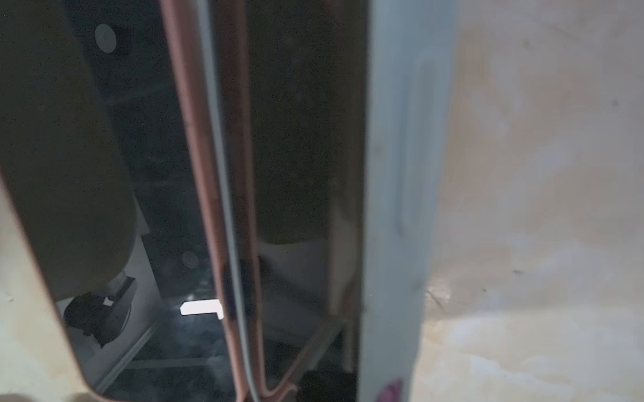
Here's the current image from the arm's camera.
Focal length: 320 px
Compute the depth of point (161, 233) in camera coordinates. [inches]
4.0 in

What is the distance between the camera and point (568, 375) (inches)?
4.3 in

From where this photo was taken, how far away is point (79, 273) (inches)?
4.3 in

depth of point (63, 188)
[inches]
3.9 in

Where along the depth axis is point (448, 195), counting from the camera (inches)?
3.8 in

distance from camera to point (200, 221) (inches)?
3.8 in

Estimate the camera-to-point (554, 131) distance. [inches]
3.5 in

